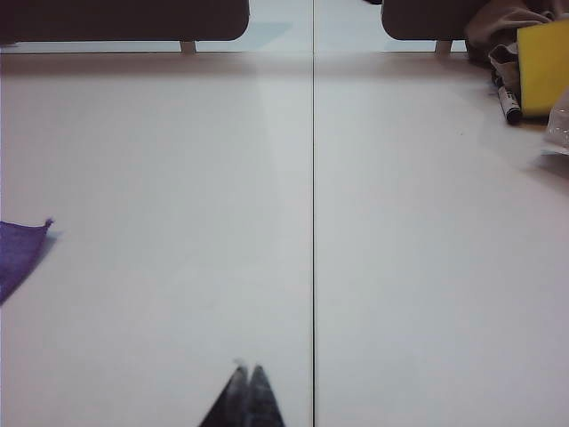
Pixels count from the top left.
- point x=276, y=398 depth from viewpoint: 0.205 meters
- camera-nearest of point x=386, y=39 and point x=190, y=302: Point x=190, y=302
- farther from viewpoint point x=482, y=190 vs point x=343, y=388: Point x=482, y=190
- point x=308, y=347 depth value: 0.229 meters
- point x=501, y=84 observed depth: 0.515 meters
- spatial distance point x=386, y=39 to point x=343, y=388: 0.658 meters
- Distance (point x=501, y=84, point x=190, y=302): 0.474 meters
